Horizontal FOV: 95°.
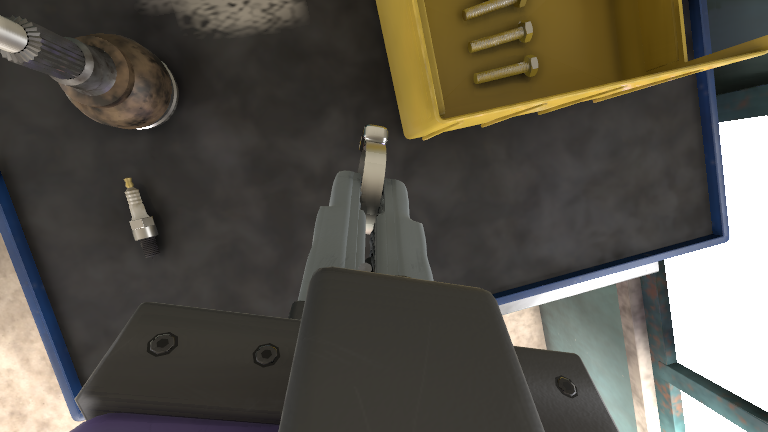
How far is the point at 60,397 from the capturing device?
124.9 cm

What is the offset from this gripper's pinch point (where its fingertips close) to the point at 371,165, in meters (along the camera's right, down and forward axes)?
(0.003, -0.014, -0.014)

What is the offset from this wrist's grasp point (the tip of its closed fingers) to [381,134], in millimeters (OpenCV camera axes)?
(7, -31, 3)

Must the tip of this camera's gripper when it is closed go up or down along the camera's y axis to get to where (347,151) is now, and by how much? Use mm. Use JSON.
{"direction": "up", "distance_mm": 54}

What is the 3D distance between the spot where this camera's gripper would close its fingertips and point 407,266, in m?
0.06

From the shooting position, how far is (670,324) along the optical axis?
0.79m

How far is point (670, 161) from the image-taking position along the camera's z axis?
37.2 cm

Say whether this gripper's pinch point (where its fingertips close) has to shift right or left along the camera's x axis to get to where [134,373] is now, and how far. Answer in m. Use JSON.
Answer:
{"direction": "left", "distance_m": 0.032}

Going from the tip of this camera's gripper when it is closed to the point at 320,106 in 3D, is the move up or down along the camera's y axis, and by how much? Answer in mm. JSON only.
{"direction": "up", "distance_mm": 95}

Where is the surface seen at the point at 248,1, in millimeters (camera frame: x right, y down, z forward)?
(-119, -188, 307)

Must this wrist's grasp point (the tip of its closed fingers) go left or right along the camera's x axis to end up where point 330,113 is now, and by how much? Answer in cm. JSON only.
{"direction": "left", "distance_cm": 4.2}

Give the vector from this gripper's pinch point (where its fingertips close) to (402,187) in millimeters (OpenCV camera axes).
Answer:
(16, -5, -12)

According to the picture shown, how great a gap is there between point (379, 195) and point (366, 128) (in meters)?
0.04

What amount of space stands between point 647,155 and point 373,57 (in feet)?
0.99

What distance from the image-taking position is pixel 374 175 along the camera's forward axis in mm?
143

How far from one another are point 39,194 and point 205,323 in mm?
358

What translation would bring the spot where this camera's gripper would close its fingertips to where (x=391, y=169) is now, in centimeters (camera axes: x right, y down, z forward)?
(1.5, -3.8, 18.0)

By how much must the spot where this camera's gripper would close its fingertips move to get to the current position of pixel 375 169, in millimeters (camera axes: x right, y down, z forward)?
(5, -12, -15)

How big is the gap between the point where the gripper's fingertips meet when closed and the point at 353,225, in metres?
0.04

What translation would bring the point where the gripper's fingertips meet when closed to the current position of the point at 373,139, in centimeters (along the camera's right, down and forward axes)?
(0.3, -2.9, 0.3)
